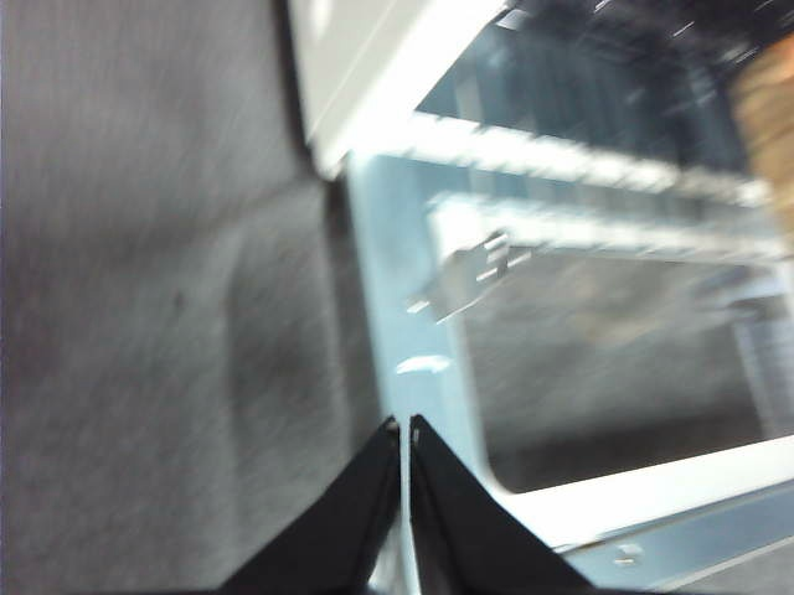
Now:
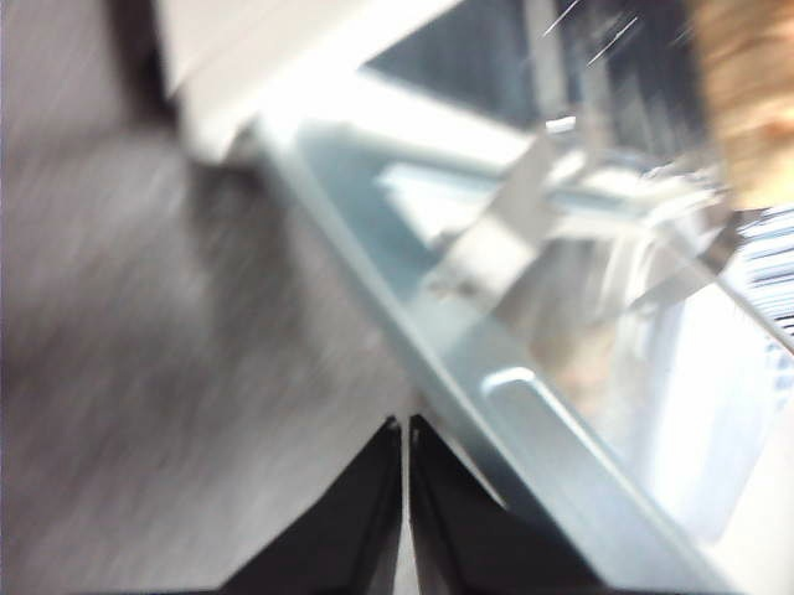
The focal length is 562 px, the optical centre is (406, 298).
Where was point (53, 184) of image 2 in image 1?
[280, 210]
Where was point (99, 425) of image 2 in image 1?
[299, 350]
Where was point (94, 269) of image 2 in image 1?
[301, 259]
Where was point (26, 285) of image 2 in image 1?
[264, 266]
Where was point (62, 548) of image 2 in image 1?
[275, 417]
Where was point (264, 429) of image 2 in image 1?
hidden
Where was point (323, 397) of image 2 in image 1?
hidden
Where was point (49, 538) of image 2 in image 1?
[268, 410]
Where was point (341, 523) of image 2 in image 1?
on the gripper
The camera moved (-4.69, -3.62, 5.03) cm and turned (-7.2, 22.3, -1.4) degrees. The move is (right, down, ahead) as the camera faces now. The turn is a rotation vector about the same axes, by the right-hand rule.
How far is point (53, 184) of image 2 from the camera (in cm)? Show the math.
Same point in image 1: (280, 210)
Lens distortion: small
Without the rotation = (280, 210) rotated by (7.2, -22.3, 1.4) degrees = (8, 103)
Parallax in y = 103 − 184 = -81 px
Pixels from centre = 103 − 298 = -195 px
Depth = (focal length × move down − pixels from centre × move ahead) ÷ parallax = (562 × (-3.62) − (-195) × 5.03) ÷ (-81) = (-2034.44 − (-980.85)) ÷ (-81) = -1053.59 ÷ (-81) = 13.0 cm
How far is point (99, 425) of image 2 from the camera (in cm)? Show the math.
Same point in image 1: (299, 350)
Lens distortion: small
Without the rotation = (299, 350) rotated by (7.2, -22.3, 1.4) degrees = (40, 275)
Parallax in y = 275 − 425 = -150 px
Pixels from centre = 275 − 298 = -23 px
Depth = (focal length × move down − pixels from centre × move ahead) ÷ parallax = (562 × (-3.62) − (-23) × 5.03) ÷ (-150) = (-2034.44 − (-115.69)) ÷ (-150) = -1918.75 ÷ (-150) = 12.8 cm
